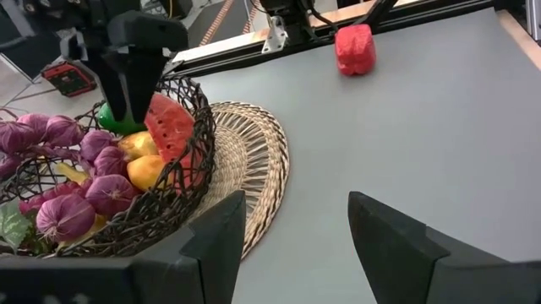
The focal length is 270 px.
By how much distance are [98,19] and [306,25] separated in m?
0.405

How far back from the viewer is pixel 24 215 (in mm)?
306

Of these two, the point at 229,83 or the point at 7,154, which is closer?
the point at 7,154

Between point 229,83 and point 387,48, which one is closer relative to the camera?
point 387,48

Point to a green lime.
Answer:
(114, 122)

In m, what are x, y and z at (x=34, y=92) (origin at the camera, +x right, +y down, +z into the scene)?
(-3.305, -0.861, 3.749)

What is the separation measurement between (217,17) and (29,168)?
3361mm

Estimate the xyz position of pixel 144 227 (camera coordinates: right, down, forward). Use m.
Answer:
(-0.142, 0.081, 0.300)

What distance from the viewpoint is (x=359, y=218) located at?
0.093 meters

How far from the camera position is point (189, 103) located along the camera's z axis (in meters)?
0.458

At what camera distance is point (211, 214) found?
0.082 metres

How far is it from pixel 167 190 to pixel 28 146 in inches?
8.96

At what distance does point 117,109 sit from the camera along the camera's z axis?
1.071ft

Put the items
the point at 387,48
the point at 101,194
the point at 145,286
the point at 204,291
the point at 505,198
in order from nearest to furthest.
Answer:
the point at 145,286 < the point at 204,291 < the point at 505,198 < the point at 101,194 < the point at 387,48

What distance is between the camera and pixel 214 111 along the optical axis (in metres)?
0.536

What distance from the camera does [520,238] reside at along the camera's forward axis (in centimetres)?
23.9

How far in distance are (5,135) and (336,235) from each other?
0.429 metres

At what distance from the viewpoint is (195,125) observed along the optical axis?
31.7 centimetres
